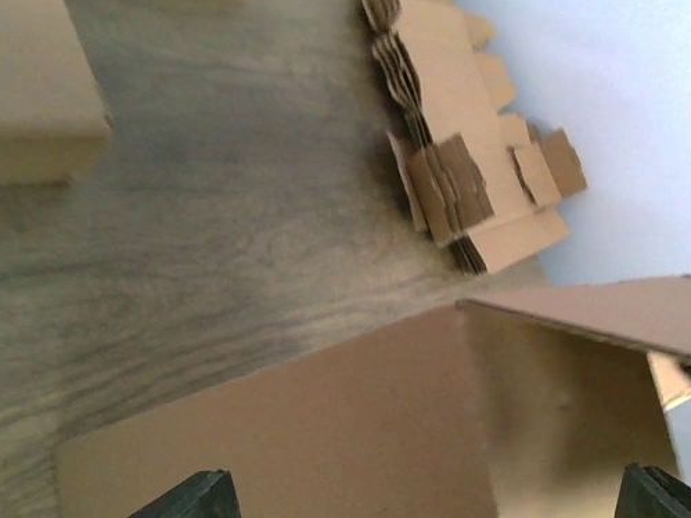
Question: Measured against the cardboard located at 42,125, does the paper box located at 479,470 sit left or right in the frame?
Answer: right

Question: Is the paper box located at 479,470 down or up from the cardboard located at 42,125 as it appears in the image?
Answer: down

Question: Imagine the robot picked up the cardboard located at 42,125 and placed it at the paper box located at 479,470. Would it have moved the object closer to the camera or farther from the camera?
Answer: closer

